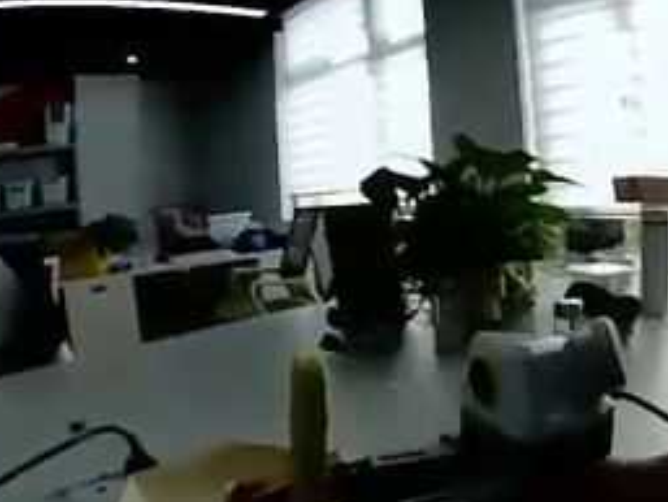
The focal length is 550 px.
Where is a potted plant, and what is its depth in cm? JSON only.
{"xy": [476, 219], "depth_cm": 89.5}
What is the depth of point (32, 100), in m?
3.942
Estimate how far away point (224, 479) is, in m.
0.477
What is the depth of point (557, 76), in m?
2.395
